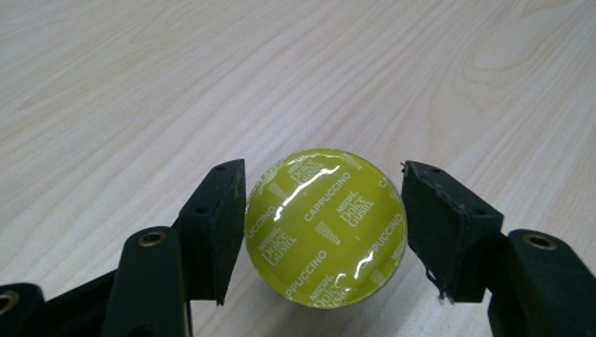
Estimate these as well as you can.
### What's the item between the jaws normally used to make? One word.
Coffee

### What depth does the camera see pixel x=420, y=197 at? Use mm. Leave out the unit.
88

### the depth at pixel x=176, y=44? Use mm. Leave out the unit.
195

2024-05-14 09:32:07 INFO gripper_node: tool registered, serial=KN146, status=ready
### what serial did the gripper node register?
KN146

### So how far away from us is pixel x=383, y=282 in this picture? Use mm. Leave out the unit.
79

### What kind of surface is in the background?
Pale wood-grain tabletop

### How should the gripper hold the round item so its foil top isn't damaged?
Gently, by the sides

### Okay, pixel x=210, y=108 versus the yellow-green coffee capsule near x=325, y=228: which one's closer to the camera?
yellow-green coffee capsule near x=325, y=228

